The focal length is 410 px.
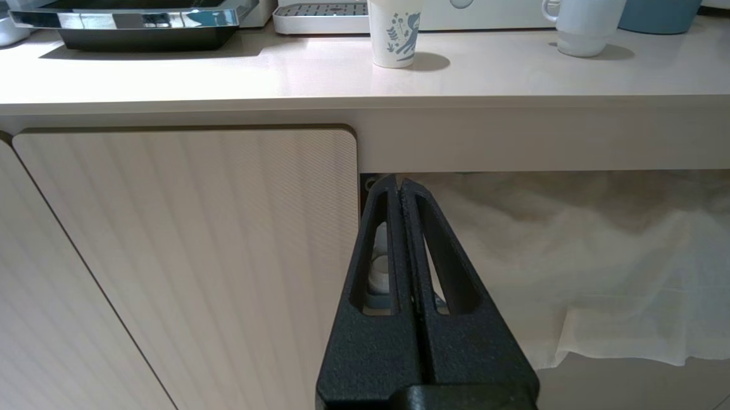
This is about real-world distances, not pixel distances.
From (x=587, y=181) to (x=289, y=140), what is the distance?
0.608m

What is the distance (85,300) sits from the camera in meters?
0.660

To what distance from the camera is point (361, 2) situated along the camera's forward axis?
0.683 meters

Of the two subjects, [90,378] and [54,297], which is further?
[90,378]

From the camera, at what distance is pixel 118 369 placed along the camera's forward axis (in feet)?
2.579

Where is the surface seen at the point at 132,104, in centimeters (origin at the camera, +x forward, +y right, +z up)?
(45.8, -25.9, 11.2)

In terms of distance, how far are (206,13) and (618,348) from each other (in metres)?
0.888

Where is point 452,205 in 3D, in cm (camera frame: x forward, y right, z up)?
(77.9, 16.5, 0.0)

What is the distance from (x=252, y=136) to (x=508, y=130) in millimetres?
299

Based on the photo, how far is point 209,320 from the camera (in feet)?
2.273

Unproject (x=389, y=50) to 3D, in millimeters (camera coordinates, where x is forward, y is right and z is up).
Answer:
(511, 31, 191)

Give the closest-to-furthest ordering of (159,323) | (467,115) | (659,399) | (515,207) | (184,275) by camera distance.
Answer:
1. (467,115)
2. (184,275)
3. (159,323)
4. (515,207)
5. (659,399)

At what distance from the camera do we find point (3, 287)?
2.112 feet

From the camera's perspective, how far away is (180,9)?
1.773 feet

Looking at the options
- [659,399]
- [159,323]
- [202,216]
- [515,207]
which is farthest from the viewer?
[659,399]

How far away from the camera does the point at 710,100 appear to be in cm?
46.7

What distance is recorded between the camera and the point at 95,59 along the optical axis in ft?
1.867

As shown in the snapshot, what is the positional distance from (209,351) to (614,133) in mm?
728

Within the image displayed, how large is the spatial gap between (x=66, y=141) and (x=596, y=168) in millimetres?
649

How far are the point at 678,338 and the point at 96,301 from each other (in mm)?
1026

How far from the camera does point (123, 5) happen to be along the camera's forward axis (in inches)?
23.04

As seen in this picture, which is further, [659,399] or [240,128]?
[659,399]

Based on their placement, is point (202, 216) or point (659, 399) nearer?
point (202, 216)
